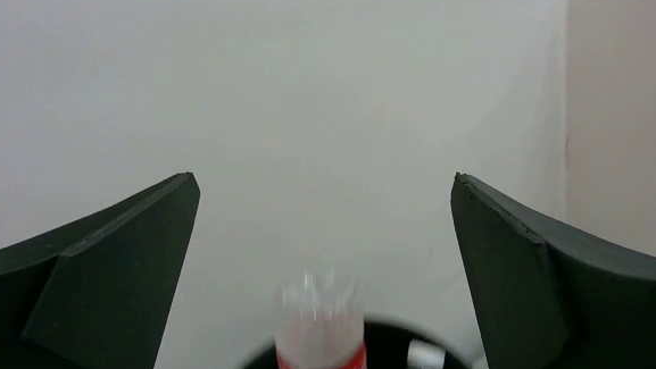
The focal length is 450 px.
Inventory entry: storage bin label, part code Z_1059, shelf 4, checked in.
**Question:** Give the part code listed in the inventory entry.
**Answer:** The part code is Z_1059.

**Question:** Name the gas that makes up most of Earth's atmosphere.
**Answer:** Nitrogen.

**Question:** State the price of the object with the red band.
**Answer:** Can't tell from the photo.

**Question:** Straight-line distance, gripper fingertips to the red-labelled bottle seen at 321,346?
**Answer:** Around 19.0 cm, I'd say.

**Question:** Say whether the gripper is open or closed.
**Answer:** It is open.

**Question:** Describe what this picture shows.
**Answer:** Two dark gripper fingers reach in from either side in front of a pale wall, with a blurry, clear-topped object with a red band and a round black object at the bottom.

